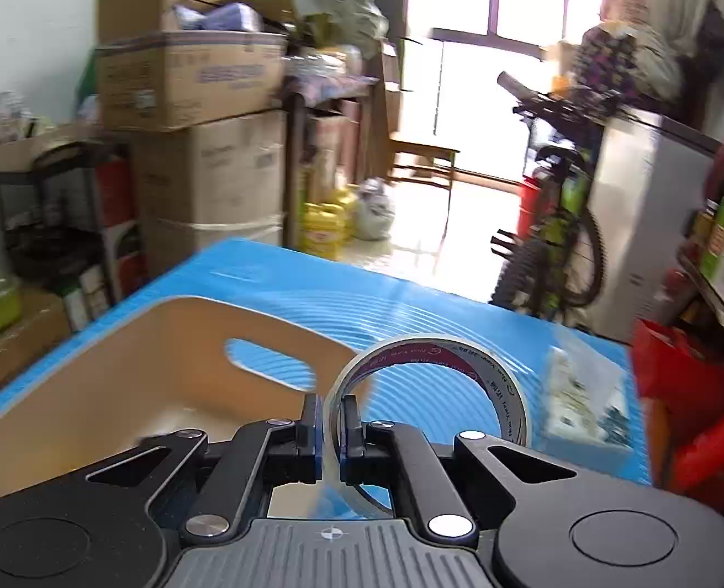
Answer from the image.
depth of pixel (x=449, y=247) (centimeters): 196
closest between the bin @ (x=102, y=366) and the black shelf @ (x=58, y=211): bin
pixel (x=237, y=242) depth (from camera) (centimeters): 70
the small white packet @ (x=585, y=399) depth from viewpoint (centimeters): 35
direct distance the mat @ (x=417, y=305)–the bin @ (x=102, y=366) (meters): 0.41
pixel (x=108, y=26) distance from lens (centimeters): 70
